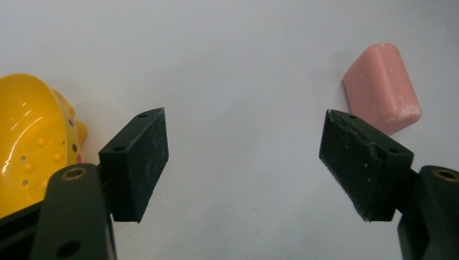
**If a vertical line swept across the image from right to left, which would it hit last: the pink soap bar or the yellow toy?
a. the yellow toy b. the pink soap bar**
a

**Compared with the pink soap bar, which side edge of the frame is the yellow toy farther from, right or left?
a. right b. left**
a

